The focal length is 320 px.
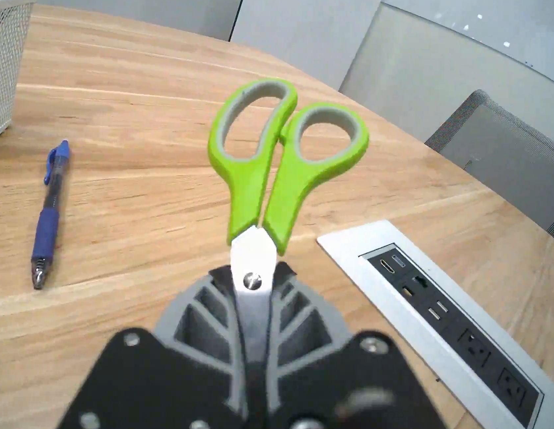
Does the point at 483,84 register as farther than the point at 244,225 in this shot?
Yes

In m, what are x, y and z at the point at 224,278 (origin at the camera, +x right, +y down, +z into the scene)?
(-0.017, 0.021, 0.107)

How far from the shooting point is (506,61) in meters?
1.913

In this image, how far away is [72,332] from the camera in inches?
5.42

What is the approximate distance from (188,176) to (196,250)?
8.8cm

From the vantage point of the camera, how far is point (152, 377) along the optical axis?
0.215ft

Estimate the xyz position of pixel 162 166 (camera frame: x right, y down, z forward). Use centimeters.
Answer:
(-9.9, -4.1, 26.8)

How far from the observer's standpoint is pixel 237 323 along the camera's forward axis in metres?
0.088

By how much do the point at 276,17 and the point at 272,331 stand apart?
230.9cm

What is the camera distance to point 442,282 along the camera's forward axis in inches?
11.85

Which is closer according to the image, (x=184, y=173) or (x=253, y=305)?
(x=253, y=305)

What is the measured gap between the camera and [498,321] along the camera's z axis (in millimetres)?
285

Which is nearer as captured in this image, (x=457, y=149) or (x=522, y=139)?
(x=522, y=139)

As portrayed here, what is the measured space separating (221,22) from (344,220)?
87.79 inches

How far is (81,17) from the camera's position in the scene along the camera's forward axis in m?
0.567

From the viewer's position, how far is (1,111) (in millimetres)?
200

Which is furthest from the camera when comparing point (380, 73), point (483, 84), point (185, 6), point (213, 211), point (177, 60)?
point (380, 73)

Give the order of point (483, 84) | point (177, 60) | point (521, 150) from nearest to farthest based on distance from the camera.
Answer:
point (177, 60), point (521, 150), point (483, 84)

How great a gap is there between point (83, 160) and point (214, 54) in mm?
566

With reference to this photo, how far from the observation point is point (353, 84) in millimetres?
2792

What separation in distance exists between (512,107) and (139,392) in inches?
100.64

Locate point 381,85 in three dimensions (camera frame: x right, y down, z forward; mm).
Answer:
(886, -1070, 2609)
